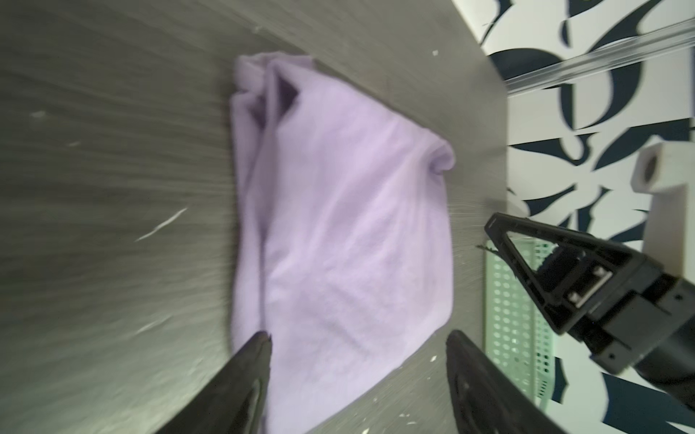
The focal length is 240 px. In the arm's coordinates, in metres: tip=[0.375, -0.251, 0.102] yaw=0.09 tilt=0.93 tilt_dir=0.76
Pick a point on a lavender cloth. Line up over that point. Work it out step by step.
Lavender cloth: at (344, 282)
Where the gripper would land: (253, 301)
Offset right in the image ≈ 0.062 m
Offset up in the image ≈ 0.003 m
Image right, in the arm's axes = (cos(yaw), sin(yaw)) = (cos(0.09), sin(0.09)) = (0.996, 0.090)
Image up, in the arm's axes = (-sin(yaw), cos(yaw)) = (-0.090, 0.996)
Move = offset right · image right + offset up · image up = 0.062 · (0.996, 0.090) + 0.003 · (-0.090, 0.996) = (0.061, 0.009) m
Goal = tip + move = (0.375, -0.251) + (0.061, 0.009) = (0.436, -0.242) m
Distance to move = √(0.061² + 0.009²) = 0.062 m
Lined up before moving (within 0.02 m)? 0.062 ≥ 0.02, so no
